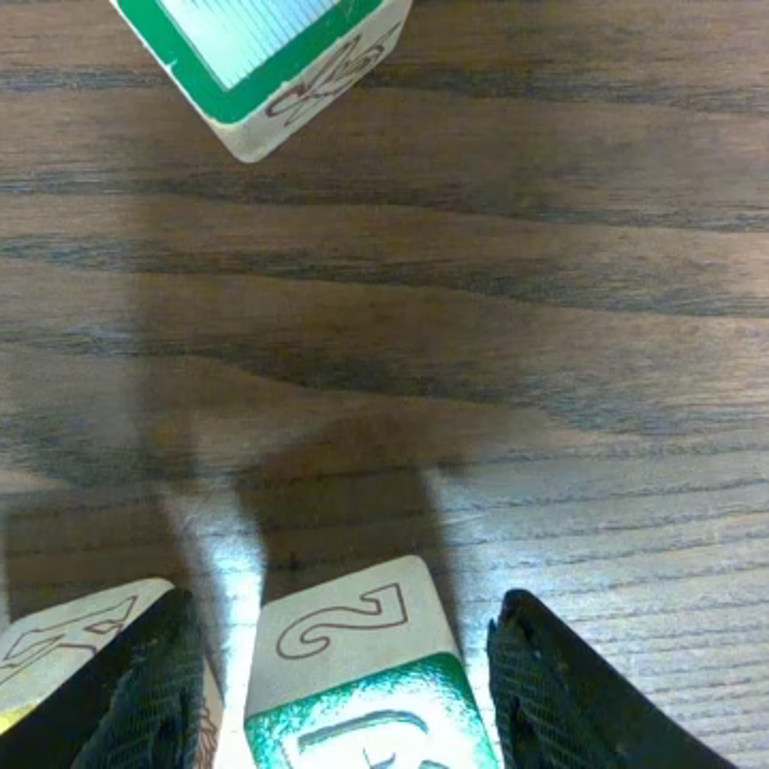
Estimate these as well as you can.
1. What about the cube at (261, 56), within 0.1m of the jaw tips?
yep
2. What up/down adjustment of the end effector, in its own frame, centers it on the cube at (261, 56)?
0.071m up
